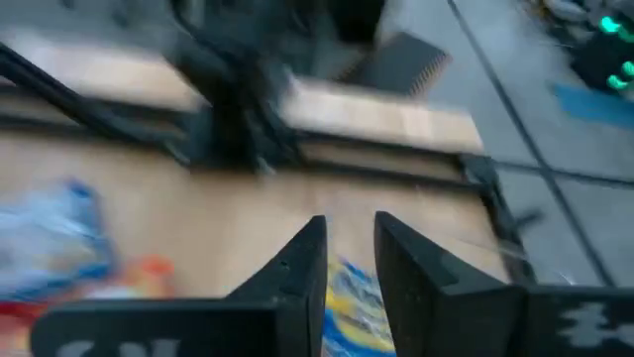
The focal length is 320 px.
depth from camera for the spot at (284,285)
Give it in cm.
6.2
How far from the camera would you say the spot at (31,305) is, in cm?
26.2
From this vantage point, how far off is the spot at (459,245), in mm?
387
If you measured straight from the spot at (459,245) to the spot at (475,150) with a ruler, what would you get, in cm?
17.1
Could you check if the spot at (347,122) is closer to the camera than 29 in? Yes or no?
yes
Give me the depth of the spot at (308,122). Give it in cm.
46.0
